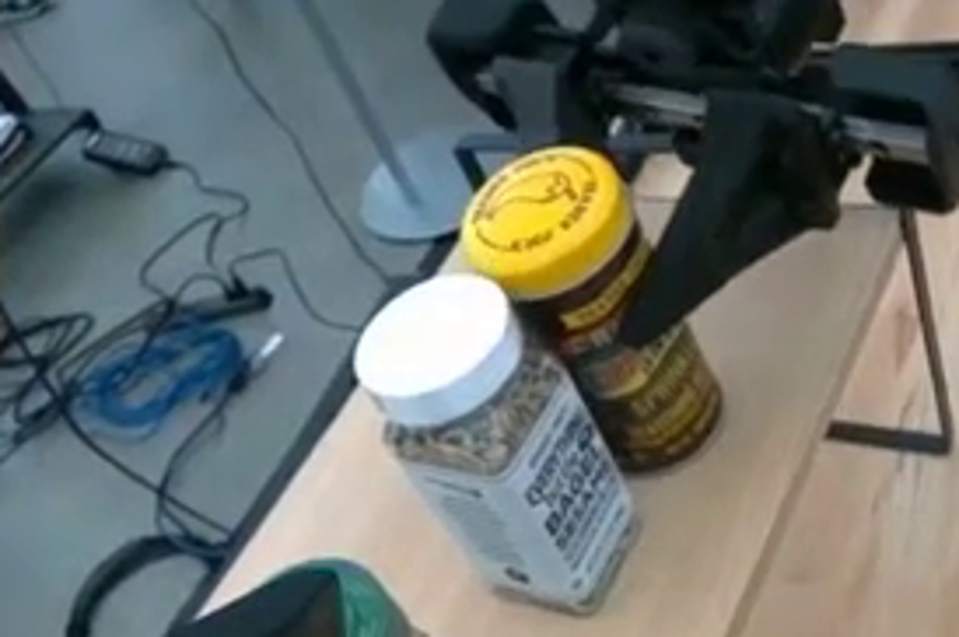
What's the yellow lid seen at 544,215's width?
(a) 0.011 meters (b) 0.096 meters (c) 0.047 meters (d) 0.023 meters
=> (c) 0.047 meters
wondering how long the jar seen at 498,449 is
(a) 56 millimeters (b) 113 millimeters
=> (b) 113 millimeters
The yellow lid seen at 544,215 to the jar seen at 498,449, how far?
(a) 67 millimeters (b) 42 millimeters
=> (a) 67 millimeters
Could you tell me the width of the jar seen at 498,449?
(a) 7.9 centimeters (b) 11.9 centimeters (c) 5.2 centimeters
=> (c) 5.2 centimeters
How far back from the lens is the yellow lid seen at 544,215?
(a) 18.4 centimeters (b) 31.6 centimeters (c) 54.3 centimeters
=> (b) 31.6 centimeters
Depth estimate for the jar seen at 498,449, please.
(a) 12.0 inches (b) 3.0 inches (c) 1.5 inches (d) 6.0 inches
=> (a) 12.0 inches
